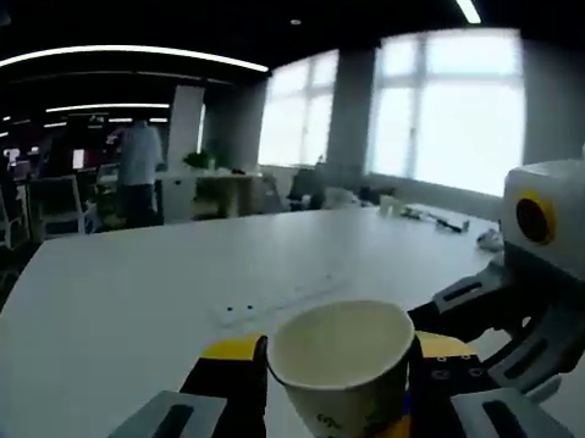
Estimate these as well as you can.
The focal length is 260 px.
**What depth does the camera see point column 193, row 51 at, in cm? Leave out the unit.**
300.4

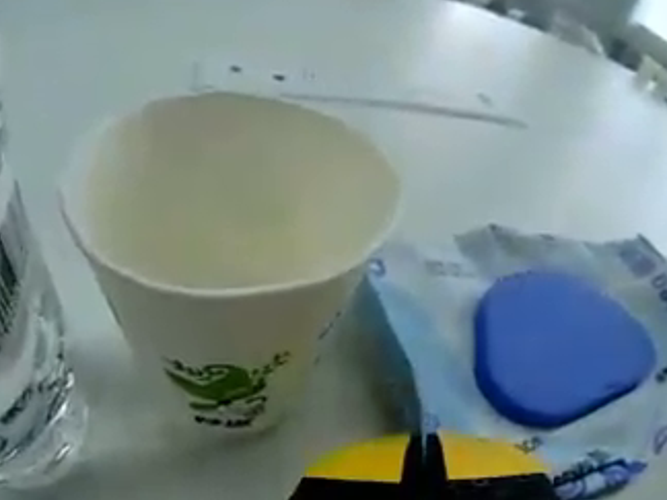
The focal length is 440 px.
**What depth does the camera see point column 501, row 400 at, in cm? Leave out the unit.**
14.2

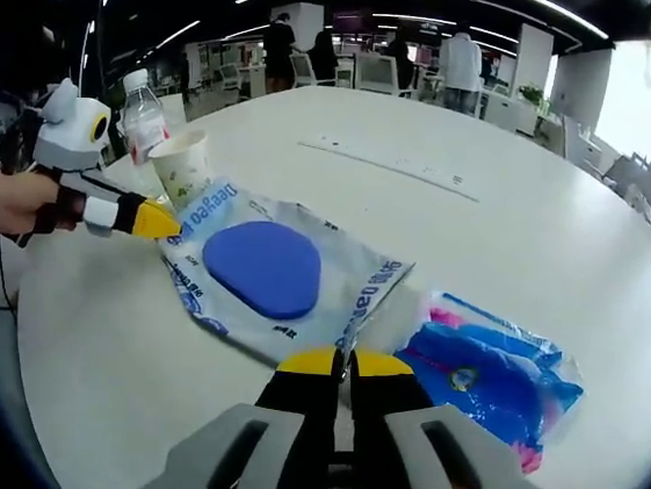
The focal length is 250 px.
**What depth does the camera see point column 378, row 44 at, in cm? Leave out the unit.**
244.0

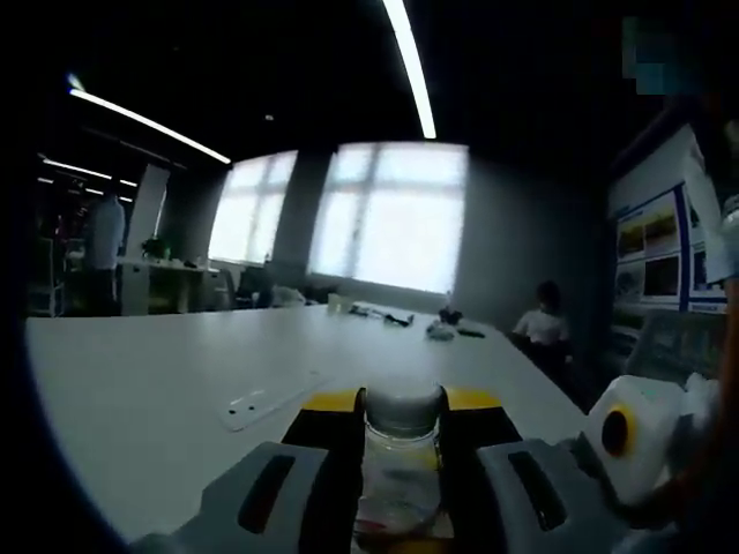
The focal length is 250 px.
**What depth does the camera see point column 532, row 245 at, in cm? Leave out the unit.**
224.5

